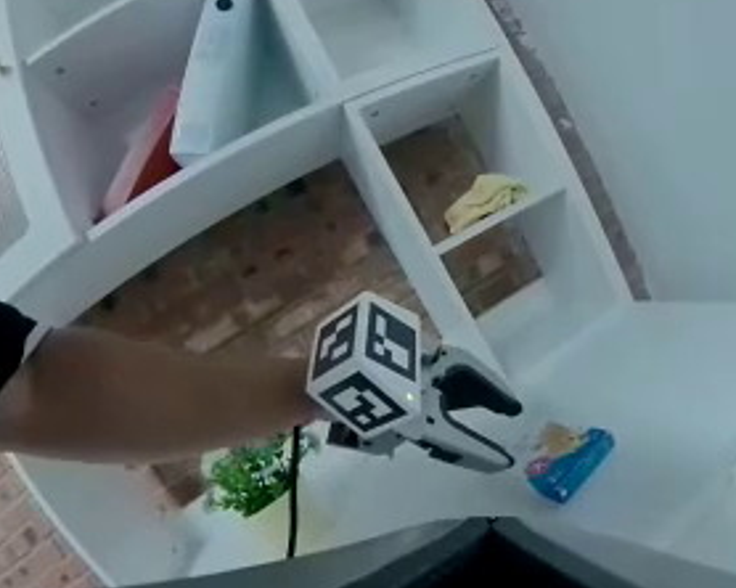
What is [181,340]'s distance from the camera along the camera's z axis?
84.3 centimetres

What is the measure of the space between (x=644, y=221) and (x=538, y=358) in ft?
1.817

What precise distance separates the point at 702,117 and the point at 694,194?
0.175 m

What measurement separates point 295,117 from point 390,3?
482mm

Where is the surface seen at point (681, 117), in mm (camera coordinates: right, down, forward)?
(592, -375, 602)

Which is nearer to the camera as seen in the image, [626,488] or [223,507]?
[626,488]

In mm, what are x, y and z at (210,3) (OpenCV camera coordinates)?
(-258, -425, 550)

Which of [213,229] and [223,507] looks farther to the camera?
[213,229]

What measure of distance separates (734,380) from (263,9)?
2.836 feet

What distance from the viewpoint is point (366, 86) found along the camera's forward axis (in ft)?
1.879

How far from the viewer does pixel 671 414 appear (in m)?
0.310

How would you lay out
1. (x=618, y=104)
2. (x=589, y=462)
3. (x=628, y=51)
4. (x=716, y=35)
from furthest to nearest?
(x=618, y=104), (x=628, y=51), (x=716, y=35), (x=589, y=462)

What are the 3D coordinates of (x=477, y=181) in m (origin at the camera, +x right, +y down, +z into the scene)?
(0.170, -0.186, 0.625)

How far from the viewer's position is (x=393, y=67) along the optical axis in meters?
0.579

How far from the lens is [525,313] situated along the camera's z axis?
79.6cm

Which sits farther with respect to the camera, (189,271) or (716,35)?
(189,271)

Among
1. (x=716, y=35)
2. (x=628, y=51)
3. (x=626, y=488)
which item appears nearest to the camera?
(x=626, y=488)

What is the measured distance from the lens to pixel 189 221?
699mm

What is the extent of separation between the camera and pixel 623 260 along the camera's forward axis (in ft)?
3.073

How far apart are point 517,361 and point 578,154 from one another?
0.640 meters

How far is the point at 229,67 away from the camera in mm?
565

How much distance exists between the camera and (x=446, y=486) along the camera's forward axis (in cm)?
45.6

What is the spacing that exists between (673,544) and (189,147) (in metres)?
0.761
